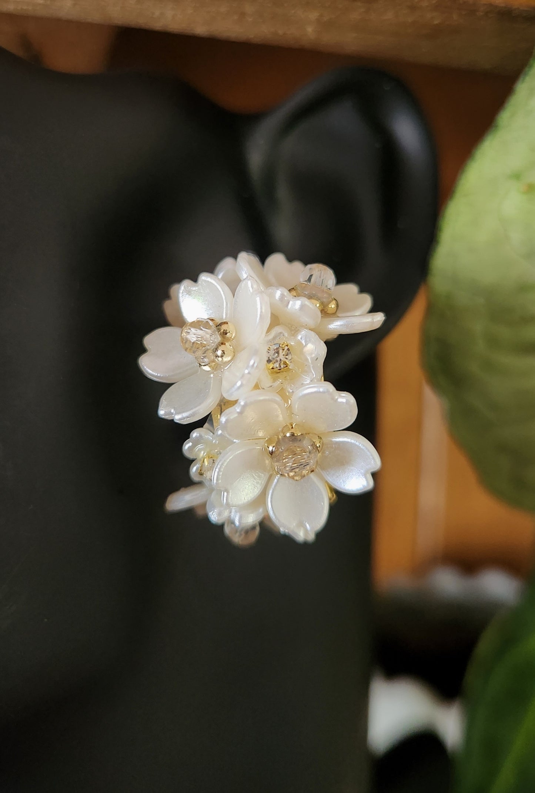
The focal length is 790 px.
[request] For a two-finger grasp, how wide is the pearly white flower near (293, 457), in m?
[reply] Maybe 0.02 m.
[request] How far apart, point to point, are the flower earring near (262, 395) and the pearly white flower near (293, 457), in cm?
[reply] 1 cm or so.
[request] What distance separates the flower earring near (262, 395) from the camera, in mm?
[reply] That's 99 mm.
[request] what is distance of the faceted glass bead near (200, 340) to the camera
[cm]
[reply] Around 10 cm.
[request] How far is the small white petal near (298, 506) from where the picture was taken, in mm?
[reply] Approximately 105 mm.
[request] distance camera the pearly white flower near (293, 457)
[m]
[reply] About 0.10 m from the camera.
